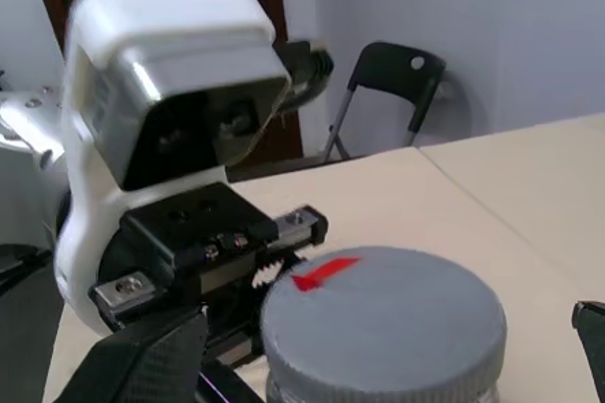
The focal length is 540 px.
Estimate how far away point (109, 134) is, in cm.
13.3
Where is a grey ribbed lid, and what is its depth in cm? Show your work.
Pixel: (396, 342)
Opposite edges: (262, 336), (505, 336)
Apparent size = 505 - 262 = 243 px
Physical size ≈ 4.7 cm
Distance from the camera = focal length * physical size / apparent size = 540 * 4.7 / 243 = 10.4 cm
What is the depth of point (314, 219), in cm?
17.5
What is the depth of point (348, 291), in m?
0.115
